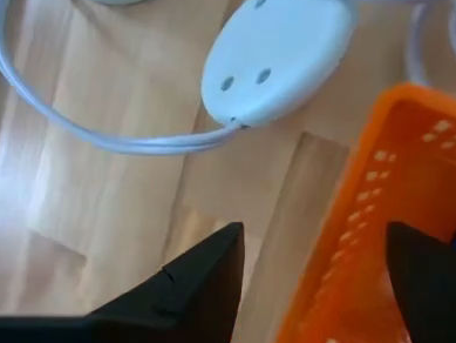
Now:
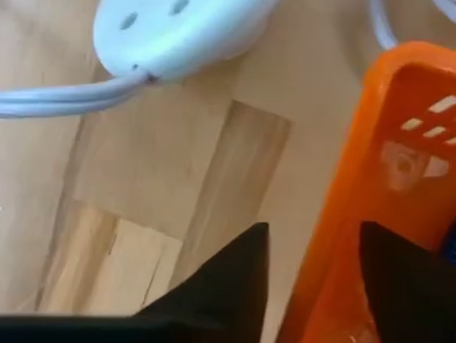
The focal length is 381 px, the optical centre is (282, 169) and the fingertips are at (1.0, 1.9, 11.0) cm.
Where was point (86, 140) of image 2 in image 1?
[191, 162]
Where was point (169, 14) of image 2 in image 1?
[256, 82]
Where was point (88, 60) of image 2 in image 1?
[193, 101]
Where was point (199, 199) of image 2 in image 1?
[277, 205]
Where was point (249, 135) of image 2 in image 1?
[315, 158]
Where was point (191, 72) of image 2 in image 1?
[272, 122]
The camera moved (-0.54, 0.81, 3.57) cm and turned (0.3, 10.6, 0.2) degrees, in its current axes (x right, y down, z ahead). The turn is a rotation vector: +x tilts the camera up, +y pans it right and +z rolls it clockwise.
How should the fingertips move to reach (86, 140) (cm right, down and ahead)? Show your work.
Same point in image 1: (191, 162)
Lens distortion: small, but the parallax is too slight for a reliable depth
Estimated depth ≈ 13.5 cm
Right of the camera = (x - centre x) × depth / focal length = (86 - 282) × 13.5 / 381 = -6.9 cm
Down from the camera = (y - centre y) × depth / focal length = (140 - 169) × 13.5 / 381 = -1.0 cm
From the fingertips = (right, down, depth) - fingertips = (-6.9, -1.0, 13.5) - (1.0, 1.9, 11.0) = (-7.9, -2.9, 2.5) cm
Between the fingers? no
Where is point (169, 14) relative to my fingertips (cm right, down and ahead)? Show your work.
Same point in image 1: (256, 82)
Lens distortion: small
Without the rotation = (256, 82) rotated by (-0.3, -10.6, -0.2) degrees = (183, 82)
Disparity in y = 82 - 14 = 68 px
Pixels from centre = 82 - 169 = -87 px
Depth = (focal length × move down - pixels from centre × move ahead) / disparity = (381 × 0.81 - (-87) × 3.57) / 68 = (308.61 - (-310.59)) / 68 = 619.2 / 68 = 9.1 cm
Right of the camera = (x - centre x) × depth / focal length = (169 - 282) × 9.1 / 381 = -2.7 cm
Down from the camera = (y - centre y) × depth / focal length = (14 - 169) × 9.1 / 381 = -3.7 cm
From the fingertips = (right, down, depth) - fingertips = (-2.7, -3.7, 9.1) - (1.0, 1.9, 11.0) = (-3.7, -5.6, -1.9) cm
Between the fingers? no
